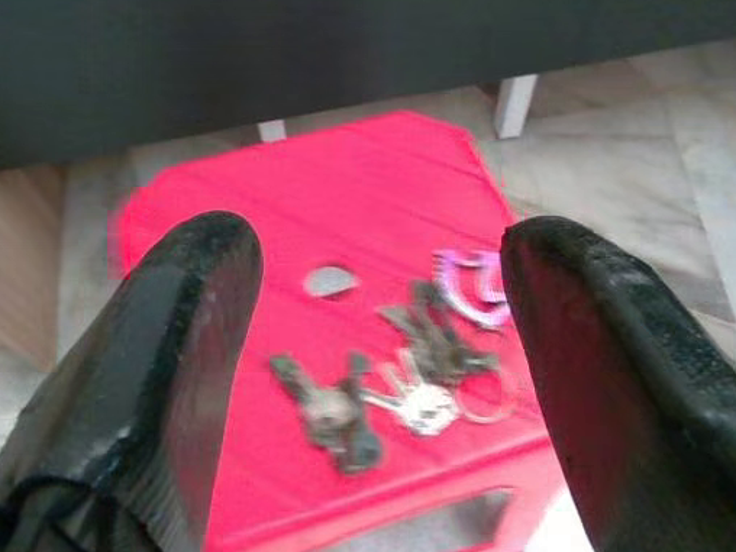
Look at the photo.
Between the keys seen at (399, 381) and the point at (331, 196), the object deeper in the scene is the point at (331, 196).
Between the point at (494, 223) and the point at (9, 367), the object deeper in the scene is the point at (9, 367).
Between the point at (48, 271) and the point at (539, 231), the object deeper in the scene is the point at (48, 271).
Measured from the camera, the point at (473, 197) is 41.0 centimeters away.
